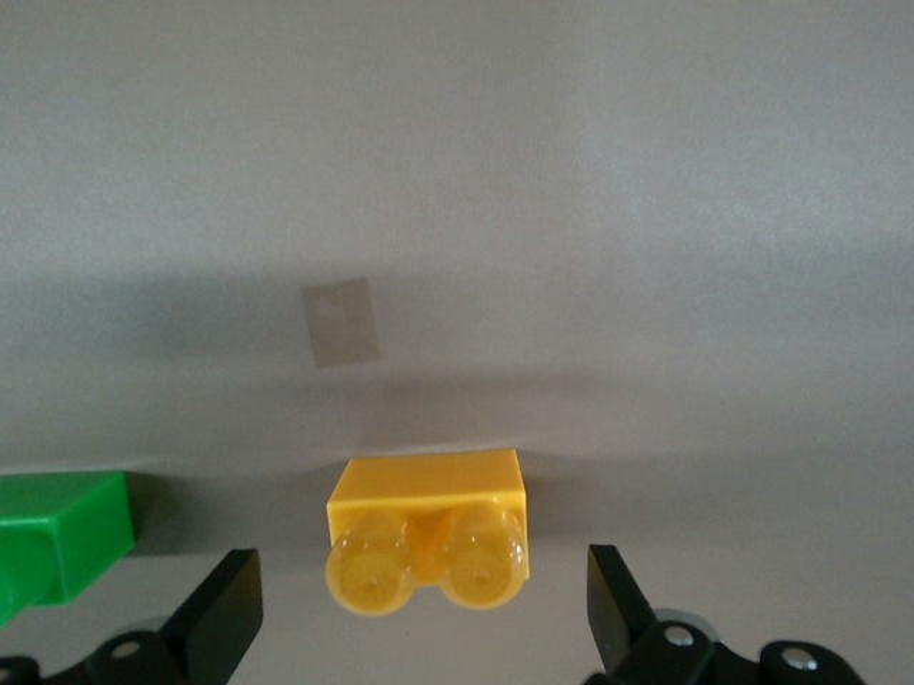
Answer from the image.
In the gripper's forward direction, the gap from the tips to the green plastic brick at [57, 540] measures 1 cm.
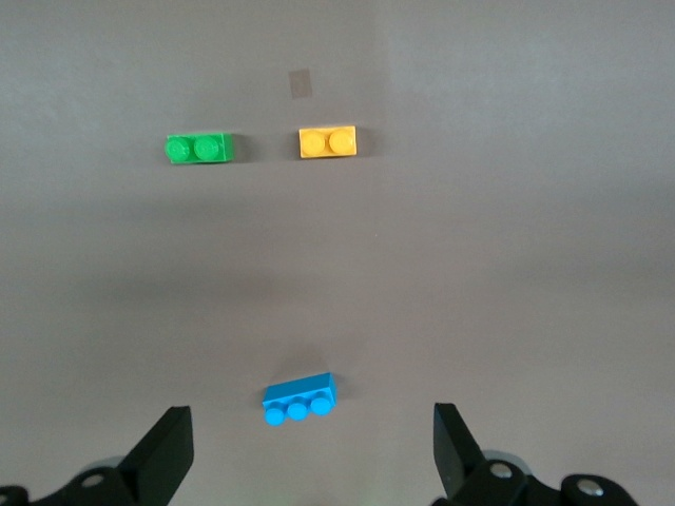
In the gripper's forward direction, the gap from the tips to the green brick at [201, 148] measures 29 cm.
